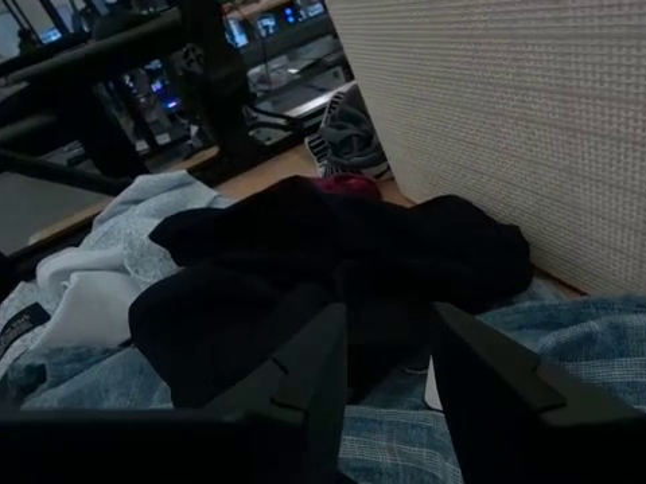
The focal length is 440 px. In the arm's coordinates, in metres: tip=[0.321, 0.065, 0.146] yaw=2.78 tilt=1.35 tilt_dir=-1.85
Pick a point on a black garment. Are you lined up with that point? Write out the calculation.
Black garment: at (306, 248)
Going straight down, the gripper lands at: (449, 463)
Gap right in the picture ~ -0.047 m
Gap up in the picture ~ 0.103 m
Picture right, in the arm's axes = (cos(yaw), sin(yaw)) = (cos(2.78), sin(2.78)) = (-0.935, 0.354)
Picture up, in the arm's axes = (-sin(yaw), cos(yaw)) = (-0.354, -0.935)
Move = gap right * picture right + gap up * picture up = -0.047 * (-0.935, 0.354) + 0.103 * (-0.354, -0.935) = (0.007, -0.113) m
New position = tip + move = (0.321, 0.065) + (0.007, -0.113) = (0.328, -0.048) m
Length of the move = sqrt(0.007**2 + (-0.113)**2) = 0.113 m
Lined up (within 0.02 m)? 0.113 >= 0.02, so no
